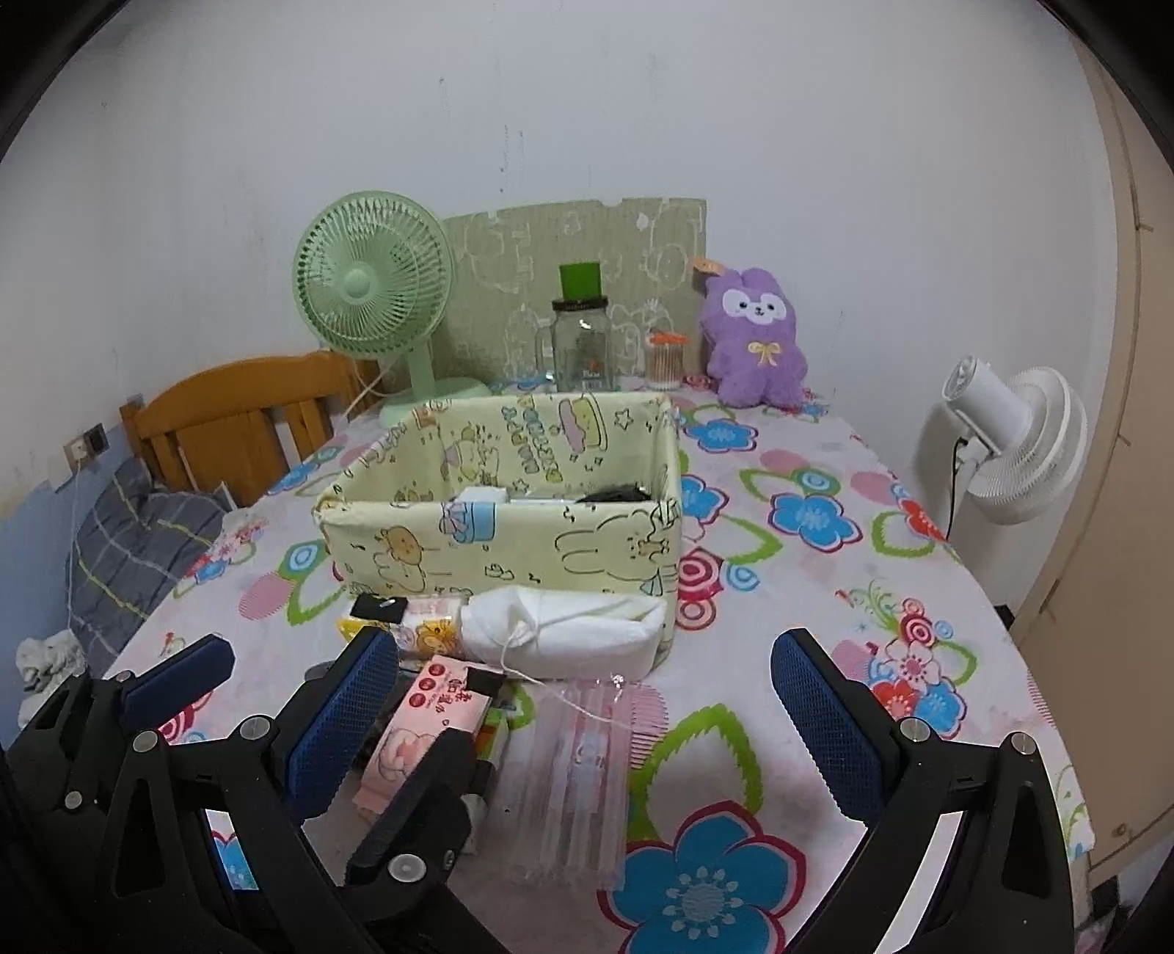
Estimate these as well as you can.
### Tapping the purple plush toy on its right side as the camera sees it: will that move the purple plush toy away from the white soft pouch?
no

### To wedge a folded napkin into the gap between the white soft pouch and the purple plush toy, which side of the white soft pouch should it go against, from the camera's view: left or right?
right

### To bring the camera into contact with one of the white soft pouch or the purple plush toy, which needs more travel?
the purple plush toy

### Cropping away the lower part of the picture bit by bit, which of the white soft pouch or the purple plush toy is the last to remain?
the purple plush toy

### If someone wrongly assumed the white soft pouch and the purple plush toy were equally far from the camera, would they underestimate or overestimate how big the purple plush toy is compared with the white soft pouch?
underestimate

